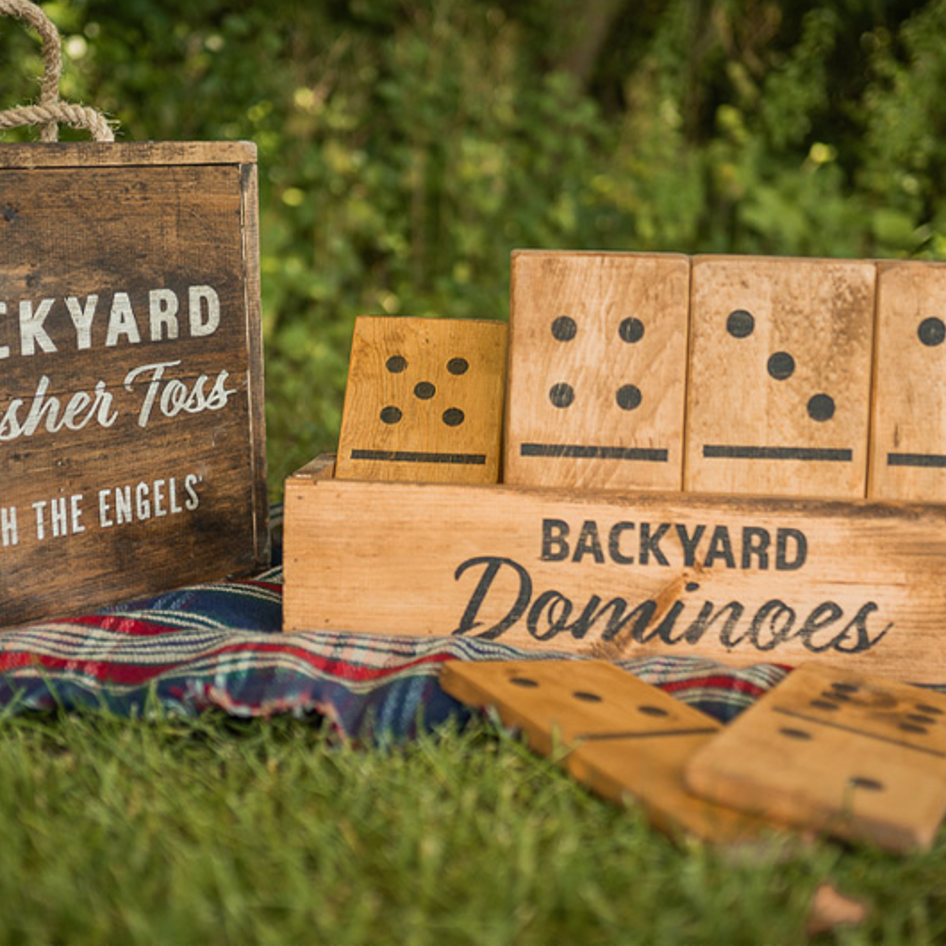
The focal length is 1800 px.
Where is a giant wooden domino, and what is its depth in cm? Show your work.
Location: (605, 736)
Edges: (448, 664), (759, 821)
Size in pixels = √((759 − 448)² + (821 − 664)²) = 348 px
Physical size ≈ 19.5 cm
Depth = focal length × physical size / size in pixels = 1800 × 19.5 / 348 = 100.9 cm
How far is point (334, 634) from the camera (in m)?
1.13
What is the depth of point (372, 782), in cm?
97.8
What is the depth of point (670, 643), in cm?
113.5
